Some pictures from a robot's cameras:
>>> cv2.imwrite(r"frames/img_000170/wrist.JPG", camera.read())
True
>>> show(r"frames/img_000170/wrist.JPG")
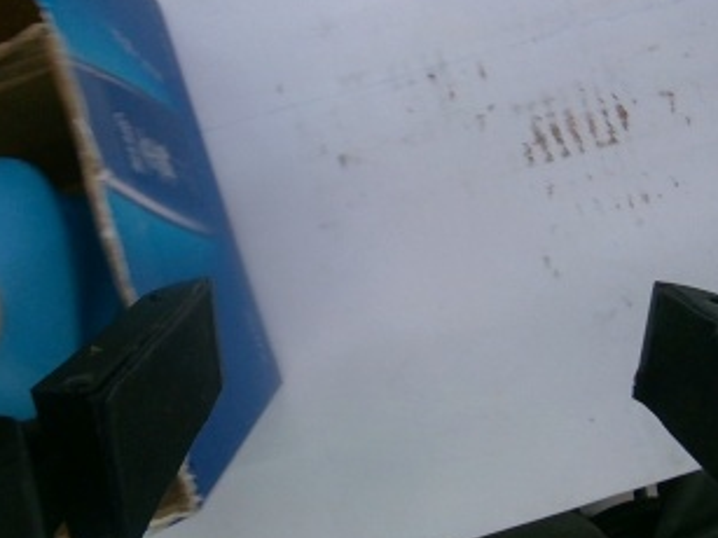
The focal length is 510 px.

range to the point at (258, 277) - 0.320 meters.
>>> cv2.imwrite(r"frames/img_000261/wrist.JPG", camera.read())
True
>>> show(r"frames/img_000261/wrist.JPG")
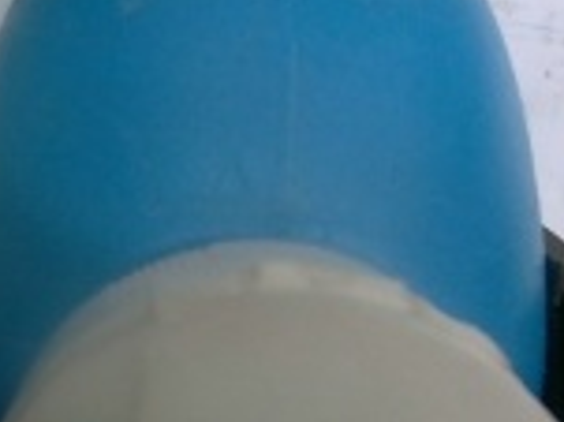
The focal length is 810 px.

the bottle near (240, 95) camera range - 0.069 meters.
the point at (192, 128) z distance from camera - 0.068 meters.
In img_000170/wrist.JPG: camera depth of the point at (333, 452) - 0.325 meters.
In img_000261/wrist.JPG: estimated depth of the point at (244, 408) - 0.052 meters.
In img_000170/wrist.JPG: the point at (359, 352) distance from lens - 0.322 meters.
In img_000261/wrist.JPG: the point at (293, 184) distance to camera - 0.068 meters.
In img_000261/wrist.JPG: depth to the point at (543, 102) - 0.430 meters.
